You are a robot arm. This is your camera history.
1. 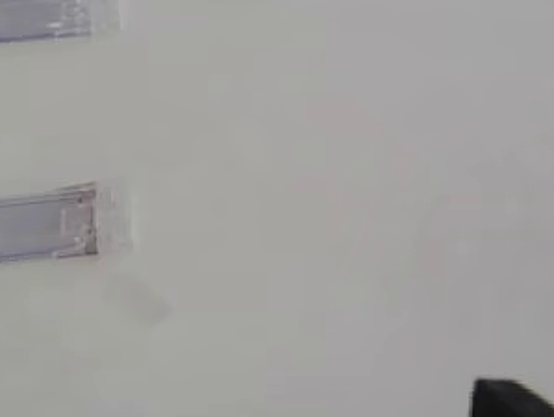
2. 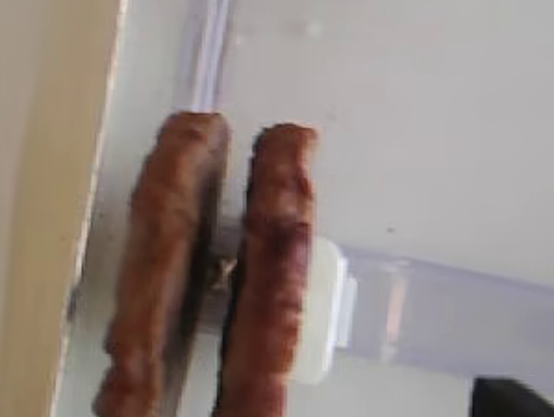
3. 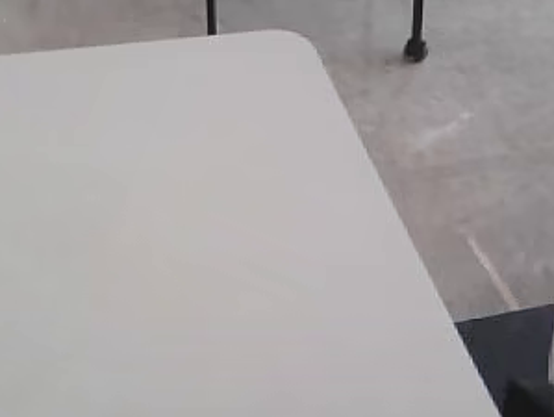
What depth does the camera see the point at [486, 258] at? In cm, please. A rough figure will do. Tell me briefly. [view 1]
About 39 cm.
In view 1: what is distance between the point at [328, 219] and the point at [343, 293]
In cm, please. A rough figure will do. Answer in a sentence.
That's roughly 4 cm.
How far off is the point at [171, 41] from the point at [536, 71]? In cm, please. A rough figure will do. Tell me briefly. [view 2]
Looks like 11 cm.
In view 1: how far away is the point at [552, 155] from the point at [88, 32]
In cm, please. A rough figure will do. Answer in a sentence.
My estimate is 25 cm.
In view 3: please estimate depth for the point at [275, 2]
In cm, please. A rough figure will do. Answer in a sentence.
Its depth is about 205 cm.
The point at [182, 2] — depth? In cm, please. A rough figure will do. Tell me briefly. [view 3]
Roughly 203 cm.
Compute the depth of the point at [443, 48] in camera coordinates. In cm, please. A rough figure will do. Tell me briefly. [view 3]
About 197 cm.
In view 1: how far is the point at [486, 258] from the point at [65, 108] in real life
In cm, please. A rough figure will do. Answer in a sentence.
I'd say 22 cm.
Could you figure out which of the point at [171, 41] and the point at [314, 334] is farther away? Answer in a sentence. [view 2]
The point at [171, 41] is farther.
